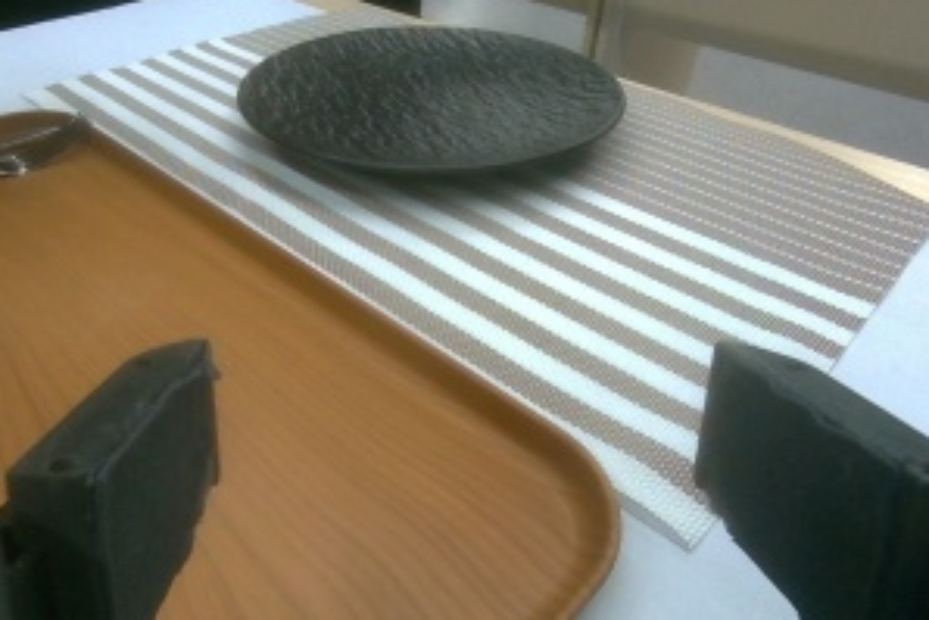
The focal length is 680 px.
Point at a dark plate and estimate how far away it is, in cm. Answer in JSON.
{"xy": [394, 98], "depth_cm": 38.9}
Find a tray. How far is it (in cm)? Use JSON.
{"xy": [406, 543], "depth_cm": 17.8}
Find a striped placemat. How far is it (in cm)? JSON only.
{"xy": [578, 269], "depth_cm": 27.8}
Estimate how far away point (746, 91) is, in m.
1.55
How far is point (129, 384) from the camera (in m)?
0.08
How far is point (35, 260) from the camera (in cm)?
27.4
